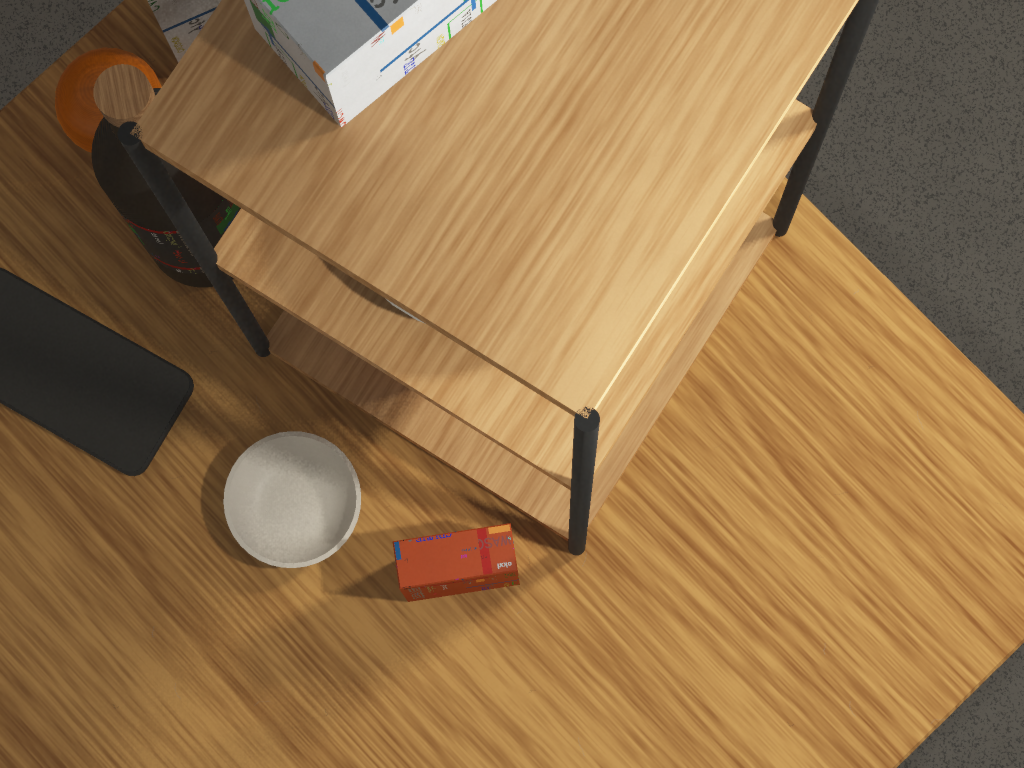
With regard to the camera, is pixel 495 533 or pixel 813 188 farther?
pixel 813 188

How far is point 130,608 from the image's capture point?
1507 millimetres

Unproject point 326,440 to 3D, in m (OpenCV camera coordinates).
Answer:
(-0.116, 0.035, 1.500)

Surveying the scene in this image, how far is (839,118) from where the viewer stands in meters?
2.370

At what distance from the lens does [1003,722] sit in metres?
2.262

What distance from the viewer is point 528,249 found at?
1039mm

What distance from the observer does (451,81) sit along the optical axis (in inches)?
41.48

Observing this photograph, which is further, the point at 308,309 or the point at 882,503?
the point at 882,503

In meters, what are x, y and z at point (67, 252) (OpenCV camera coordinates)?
(-0.288, -0.085, 1.549)

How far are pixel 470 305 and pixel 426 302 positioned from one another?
1.9cm

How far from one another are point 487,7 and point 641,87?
0.077 m

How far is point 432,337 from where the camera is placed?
127.7 cm

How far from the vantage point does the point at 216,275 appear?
1305mm

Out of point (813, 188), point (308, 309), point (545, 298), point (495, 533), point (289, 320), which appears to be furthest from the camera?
point (813, 188)

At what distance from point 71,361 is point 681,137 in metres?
0.605

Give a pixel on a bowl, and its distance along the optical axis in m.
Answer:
(292, 499), 1.513 m

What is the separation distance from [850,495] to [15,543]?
20.84 inches

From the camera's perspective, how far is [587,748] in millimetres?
1486
